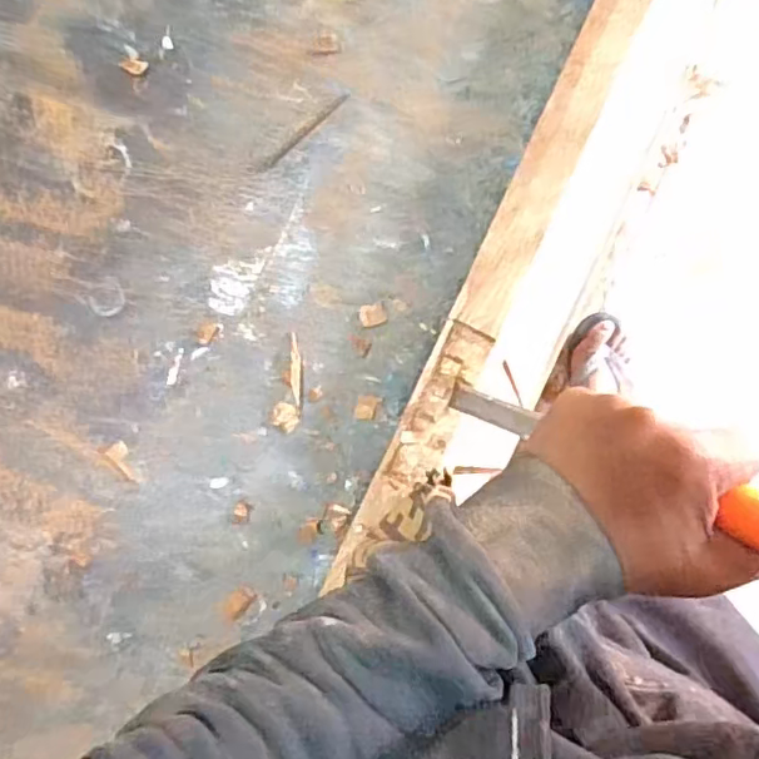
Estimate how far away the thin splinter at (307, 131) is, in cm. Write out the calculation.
Opposite edges: (258, 171), (346, 93)
Real size ≈ 8.0 cm
Size in the image = √((346 − 258)² + (171 − 93)²) = 118 px
Focal length ≈ 710 px
Distance = focal length × real size ÷ size in the image = 710 × 8.0 ÷ 118 = 48.1 cm
